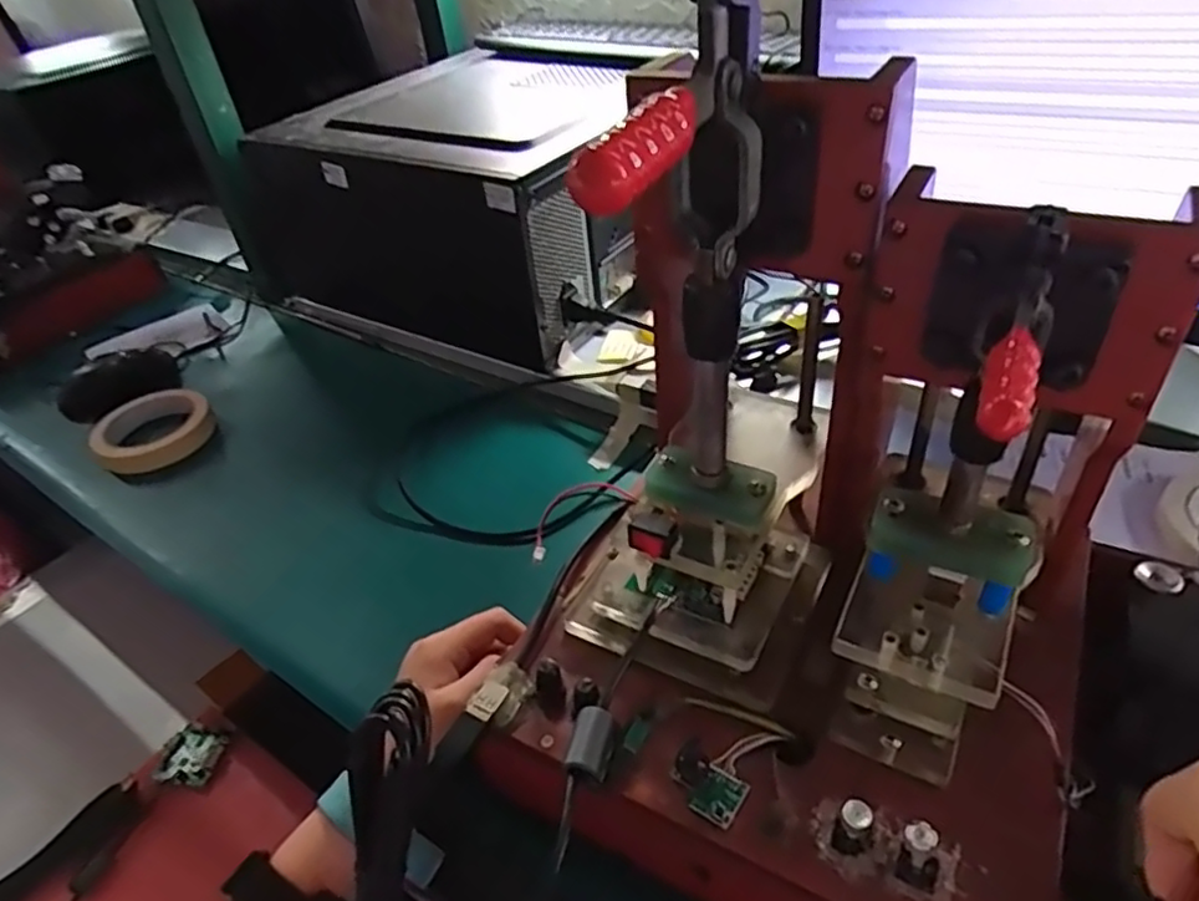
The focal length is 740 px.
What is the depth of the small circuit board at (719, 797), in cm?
31.5
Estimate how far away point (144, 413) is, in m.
0.678
